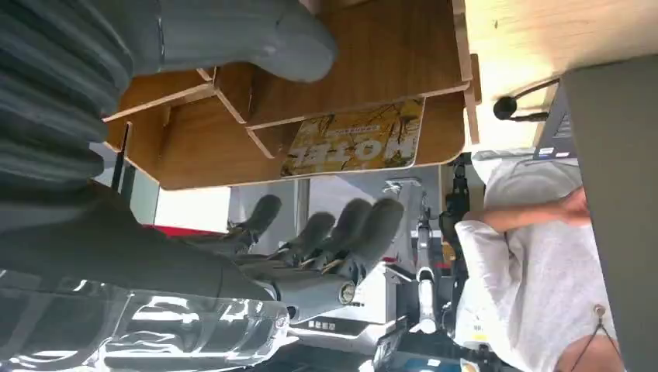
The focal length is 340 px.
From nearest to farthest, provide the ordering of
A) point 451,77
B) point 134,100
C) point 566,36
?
point 451,77 < point 134,100 < point 566,36

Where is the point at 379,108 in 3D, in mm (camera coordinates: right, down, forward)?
(20, -33, 137)

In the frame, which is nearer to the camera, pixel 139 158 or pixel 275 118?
pixel 275 118

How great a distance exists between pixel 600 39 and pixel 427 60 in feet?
0.804

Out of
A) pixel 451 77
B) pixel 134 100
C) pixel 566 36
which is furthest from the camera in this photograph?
pixel 566 36

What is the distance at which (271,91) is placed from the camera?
0.518 feet

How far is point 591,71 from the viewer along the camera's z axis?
29.9 centimetres

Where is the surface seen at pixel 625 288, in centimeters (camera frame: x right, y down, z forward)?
(17.9, 6.1, 20.1)

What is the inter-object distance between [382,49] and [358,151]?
46 millimetres

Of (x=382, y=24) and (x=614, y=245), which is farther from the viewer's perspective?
(x=614, y=245)

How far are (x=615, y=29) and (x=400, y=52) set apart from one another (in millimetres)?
243

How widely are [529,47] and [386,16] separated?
20.9 centimetres

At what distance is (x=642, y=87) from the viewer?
273mm

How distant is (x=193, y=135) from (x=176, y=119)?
2.3 cm

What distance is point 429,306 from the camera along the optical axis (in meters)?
1.870

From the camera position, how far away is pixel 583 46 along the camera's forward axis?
11.02 inches

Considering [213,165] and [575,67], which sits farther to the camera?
[575,67]

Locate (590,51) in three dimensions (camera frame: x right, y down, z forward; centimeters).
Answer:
(22.4, -11.7, 28.5)

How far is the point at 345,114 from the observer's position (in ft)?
0.469

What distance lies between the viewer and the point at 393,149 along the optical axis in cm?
11.8

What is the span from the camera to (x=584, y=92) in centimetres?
29.0

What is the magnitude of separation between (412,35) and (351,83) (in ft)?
0.099

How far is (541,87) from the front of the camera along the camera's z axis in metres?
0.332
